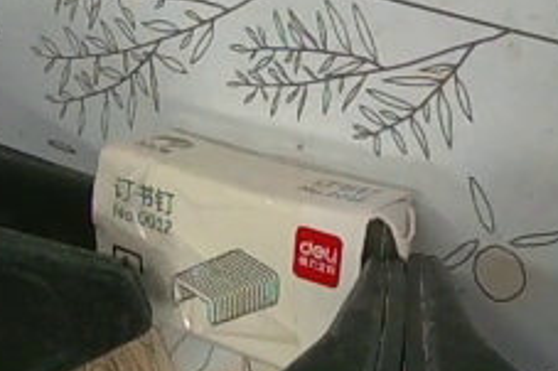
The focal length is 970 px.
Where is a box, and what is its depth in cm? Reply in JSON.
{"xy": [244, 242], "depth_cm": 15.4}
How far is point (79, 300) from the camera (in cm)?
15.1
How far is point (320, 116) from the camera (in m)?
0.167
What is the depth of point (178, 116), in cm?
18.2
